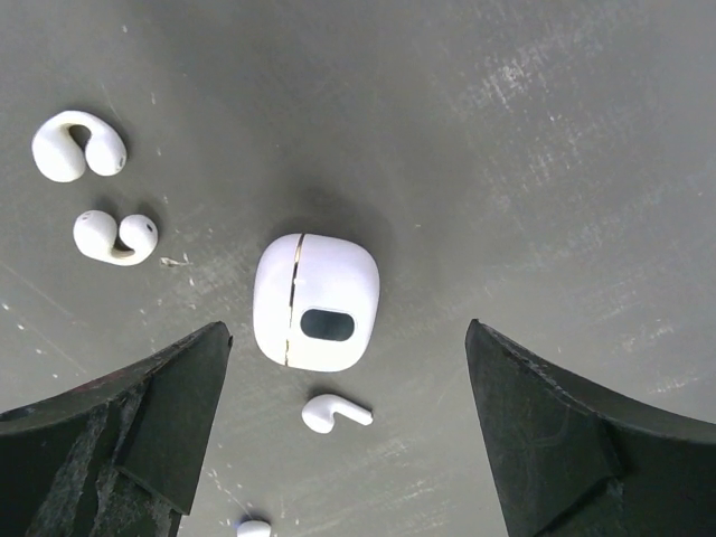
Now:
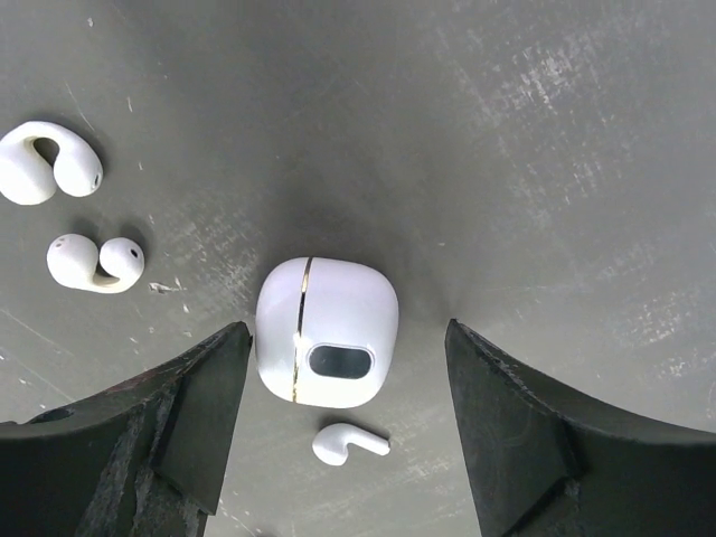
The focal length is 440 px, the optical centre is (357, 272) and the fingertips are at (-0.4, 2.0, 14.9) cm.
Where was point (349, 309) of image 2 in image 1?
[336, 280]
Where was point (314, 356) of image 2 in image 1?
[305, 318]
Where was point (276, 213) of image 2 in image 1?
[275, 195]
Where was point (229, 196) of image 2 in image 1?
[234, 180]
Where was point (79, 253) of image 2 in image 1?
[101, 227]
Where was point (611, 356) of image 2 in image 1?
[569, 331]
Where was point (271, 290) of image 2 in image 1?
[267, 263]
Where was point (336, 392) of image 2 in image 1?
[323, 355]
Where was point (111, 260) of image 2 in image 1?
[129, 233]
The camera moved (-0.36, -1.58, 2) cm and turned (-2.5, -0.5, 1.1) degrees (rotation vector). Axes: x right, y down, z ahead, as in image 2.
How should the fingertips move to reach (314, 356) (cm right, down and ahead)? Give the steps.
Same point in image 1: (305, 318)
Lens distortion: small
Corrected for the turn = (305, 318) rotated by (2.5, 0.5, -1.1) degrees = (310, 300)
Disparity in y = 300 - 356 = -56 px
Pixels from centre = 300 - 272 = 28 px
Depth = (focal length · move down - pixels from centre · move ahead) / disparity = (440 · (-1.58) - 28 · 2) / (-56) = (-695.2 - 56) / (-56) = -751.2 / (-56) = 13.4 cm
Right of the camera = (x - centre x) · depth / focal length = (314 - 357) · 13.4 / 440 = -1.3 cm
Down from the camera = (y - centre y) · depth / focal length = (356 - 272) · 13.4 / 440 = 2.6 cm
From the fingertips = (right, down, depth) - fingertips = (-1.3, 2.6, 13.4) - (-0.4, 2.0, 14.9) = (-0.9, 0.6, -1.5) cm
Between the fingers? yes
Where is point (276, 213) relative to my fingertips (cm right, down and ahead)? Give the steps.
Same point in image 1: (275, 195)
Lens distortion: small
Corrected for the turn = (275, 195) rotated by (2.5, 0.5, -1.1) degrees = (277, 177)
Disparity in y = 177 - 213 = -36 px
Pixels from centre = 177 - 272 = -95 px
Depth = (focal length · move down - pixels from centre · move ahead) / disparity = (440 · (-1.58) - (-95) · 2) / (-36) = (-695.2 - (-190)) / (-36) = -505.2 / (-36) = 14.0 cm
Right of the camera = (x - centre x) · depth / focal length = (276 - 357) · 14.0 / 440 = -2.6 cm
Down from the camera = (y - centre y) · depth / focal length = (213 - 272) · 14.0 / 440 = -1.9 cm
From the fingertips = (right, down, depth) - fingertips = (-2.6, -1.9, 14.0) - (-0.4, 2.0, 14.9) = (-2.2, -3.9, -0.9) cm
Between the fingers? no
